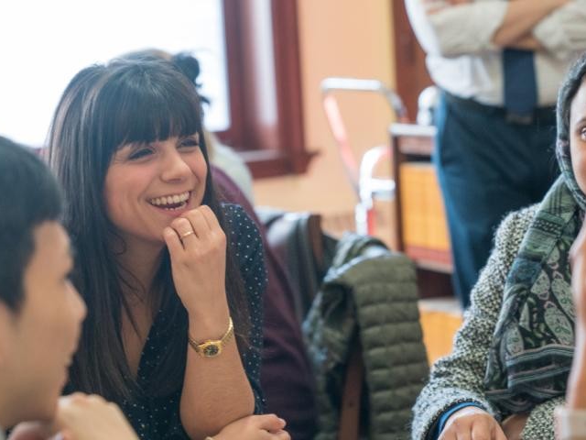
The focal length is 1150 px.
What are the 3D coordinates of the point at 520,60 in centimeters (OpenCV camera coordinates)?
(54, -38, 276)

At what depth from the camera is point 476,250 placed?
281 centimetres

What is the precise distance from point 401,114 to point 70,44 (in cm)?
142

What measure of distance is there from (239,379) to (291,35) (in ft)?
11.7

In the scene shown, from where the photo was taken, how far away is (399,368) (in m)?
2.30

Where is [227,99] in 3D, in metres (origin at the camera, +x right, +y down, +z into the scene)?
(-0.30, -0.54, 5.21)

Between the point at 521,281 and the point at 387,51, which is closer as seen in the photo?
the point at 521,281

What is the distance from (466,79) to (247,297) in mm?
1218

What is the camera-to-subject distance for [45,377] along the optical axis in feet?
3.41

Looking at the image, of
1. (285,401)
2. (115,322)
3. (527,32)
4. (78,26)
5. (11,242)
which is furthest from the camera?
(78,26)

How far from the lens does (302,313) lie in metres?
2.60

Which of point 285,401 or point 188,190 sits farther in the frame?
point 285,401

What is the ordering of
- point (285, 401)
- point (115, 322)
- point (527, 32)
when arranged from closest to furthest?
point (115, 322), point (285, 401), point (527, 32)

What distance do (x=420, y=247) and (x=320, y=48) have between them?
144cm

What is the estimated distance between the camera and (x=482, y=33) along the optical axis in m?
2.74

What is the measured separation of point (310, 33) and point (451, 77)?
2362 mm

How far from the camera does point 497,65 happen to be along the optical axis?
2.77 m

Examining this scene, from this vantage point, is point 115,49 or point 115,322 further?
point 115,49

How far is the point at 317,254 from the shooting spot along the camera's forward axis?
102 inches

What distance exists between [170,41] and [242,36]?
38 centimetres

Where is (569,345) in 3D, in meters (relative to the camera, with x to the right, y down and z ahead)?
(0.39, 0.18, 1.64)

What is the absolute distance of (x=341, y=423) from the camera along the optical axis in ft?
7.61

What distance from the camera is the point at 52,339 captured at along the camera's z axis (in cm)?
103
